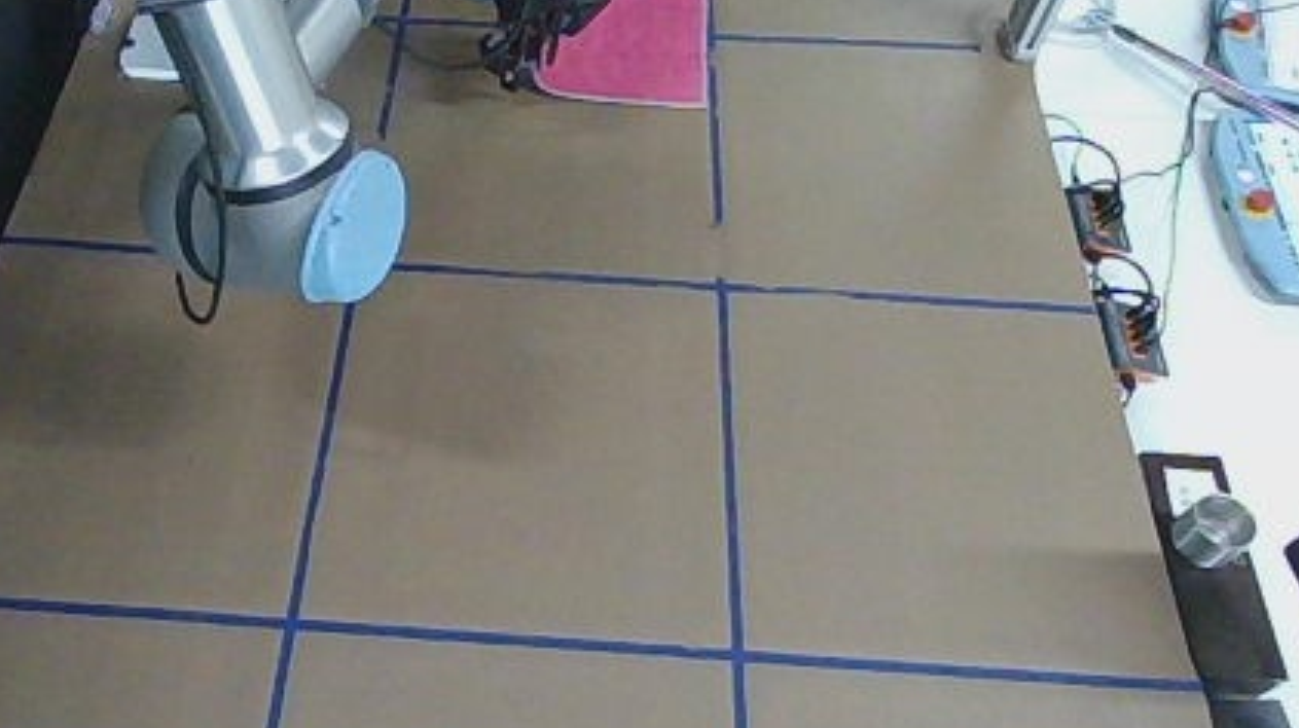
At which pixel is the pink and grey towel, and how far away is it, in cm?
(646, 41), 144.8 cm
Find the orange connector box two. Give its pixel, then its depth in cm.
(1127, 316), 129.2 cm
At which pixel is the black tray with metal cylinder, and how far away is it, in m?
(1226, 609), 1.067 m
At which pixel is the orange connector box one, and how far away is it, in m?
(1099, 214), 1.371 m
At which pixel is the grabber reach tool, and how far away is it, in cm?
(1084, 7), 163.1 cm
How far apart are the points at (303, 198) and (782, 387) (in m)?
0.575
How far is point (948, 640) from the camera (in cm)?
101.4
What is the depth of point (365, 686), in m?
0.991
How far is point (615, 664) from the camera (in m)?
1.001
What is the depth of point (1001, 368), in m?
1.177
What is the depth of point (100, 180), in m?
1.316
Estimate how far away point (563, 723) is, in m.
0.973
